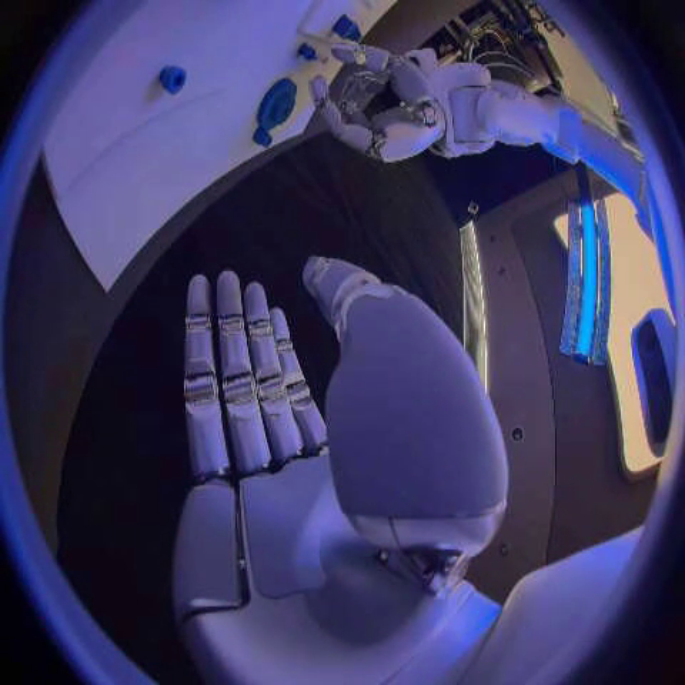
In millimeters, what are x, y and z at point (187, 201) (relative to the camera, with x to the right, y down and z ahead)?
(-178, -132, 161)

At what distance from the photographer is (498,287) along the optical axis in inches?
61.89

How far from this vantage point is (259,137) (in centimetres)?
18.3

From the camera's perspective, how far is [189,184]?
0.14 m

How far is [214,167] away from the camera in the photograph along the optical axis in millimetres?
167

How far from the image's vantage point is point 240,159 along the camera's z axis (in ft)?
0.66

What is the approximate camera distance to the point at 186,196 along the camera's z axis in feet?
0.50

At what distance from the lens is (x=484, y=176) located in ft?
5.52

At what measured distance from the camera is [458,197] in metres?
2.03

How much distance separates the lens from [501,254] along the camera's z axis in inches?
63.76

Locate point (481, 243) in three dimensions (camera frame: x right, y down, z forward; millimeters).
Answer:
(1835, -1013, 1935)
